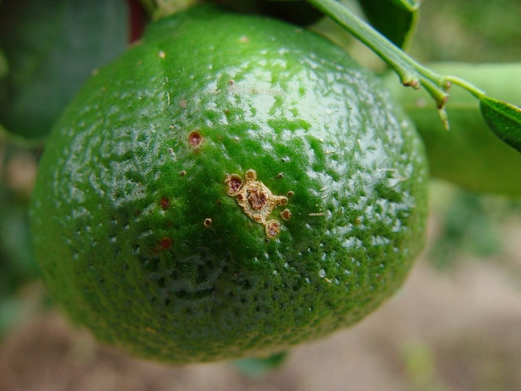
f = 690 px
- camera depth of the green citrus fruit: 3 in.
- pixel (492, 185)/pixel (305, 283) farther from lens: Pixel (492, 185).
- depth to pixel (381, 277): 4 in.
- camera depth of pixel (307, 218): 4 in.
